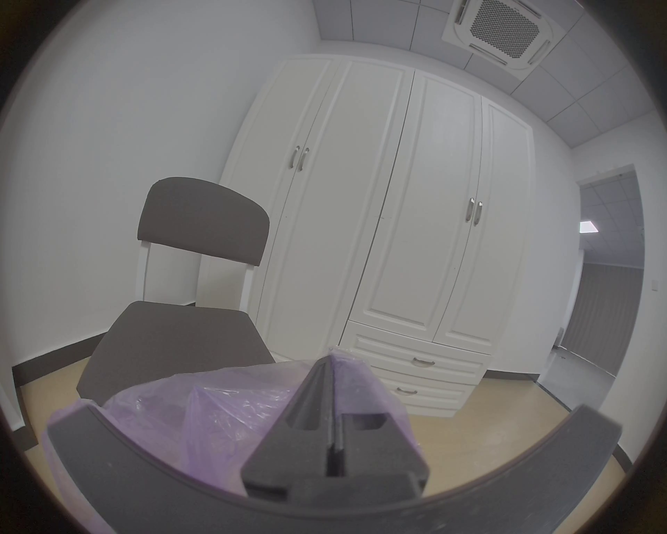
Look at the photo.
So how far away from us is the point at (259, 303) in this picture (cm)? 78.4 cm from the camera.
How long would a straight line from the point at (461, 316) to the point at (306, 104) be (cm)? Best guess: 122.3 cm.
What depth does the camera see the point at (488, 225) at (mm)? 634 mm from the camera.
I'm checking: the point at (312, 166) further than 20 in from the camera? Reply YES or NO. YES.
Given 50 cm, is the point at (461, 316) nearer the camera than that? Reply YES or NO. NO.
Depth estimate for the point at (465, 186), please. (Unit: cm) The camera is 63.3 cm from the point at (465, 186).
